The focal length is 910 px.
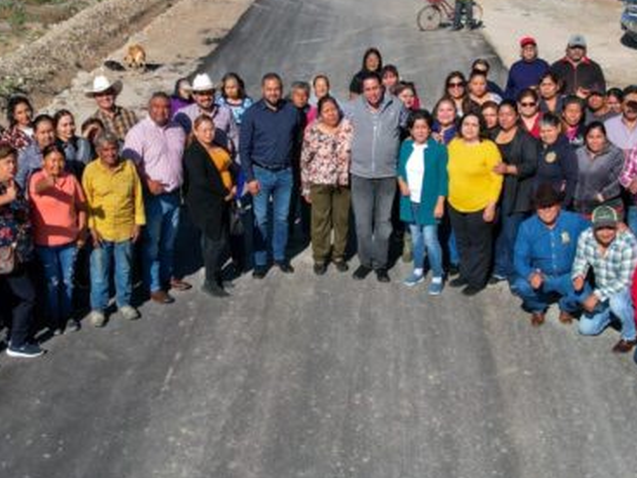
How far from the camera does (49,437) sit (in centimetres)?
669

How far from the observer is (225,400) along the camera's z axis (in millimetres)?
7061

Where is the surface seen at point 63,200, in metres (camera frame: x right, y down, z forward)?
(-2.16, -0.33, 7.83)

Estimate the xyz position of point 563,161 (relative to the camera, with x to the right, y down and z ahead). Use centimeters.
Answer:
(230, -72, 851)

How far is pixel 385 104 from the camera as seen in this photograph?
352 inches

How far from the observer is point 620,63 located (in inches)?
757

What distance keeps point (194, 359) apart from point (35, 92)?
417 inches

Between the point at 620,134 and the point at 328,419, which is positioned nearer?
the point at 328,419

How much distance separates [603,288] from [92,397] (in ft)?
14.3

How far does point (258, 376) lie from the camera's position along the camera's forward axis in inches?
292

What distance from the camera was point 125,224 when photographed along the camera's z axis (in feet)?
27.1

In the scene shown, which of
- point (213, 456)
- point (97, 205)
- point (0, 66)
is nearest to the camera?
point (213, 456)

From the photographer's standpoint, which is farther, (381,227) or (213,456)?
(381,227)

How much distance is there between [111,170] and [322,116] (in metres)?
2.09

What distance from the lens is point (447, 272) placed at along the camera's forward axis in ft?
30.7

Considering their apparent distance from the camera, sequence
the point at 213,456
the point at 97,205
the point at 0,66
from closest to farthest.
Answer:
the point at 213,456 < the point at 97,205 < the point at 0,66

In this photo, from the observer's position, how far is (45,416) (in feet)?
22.8

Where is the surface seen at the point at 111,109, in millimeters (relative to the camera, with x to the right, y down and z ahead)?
(-2157, -1347, 9618)

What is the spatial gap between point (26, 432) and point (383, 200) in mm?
4028

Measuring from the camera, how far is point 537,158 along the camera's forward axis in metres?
8.51

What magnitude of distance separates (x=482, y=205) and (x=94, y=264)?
3620 millimetres

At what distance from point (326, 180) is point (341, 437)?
316 centimetres

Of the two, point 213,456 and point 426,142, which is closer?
point 213,456
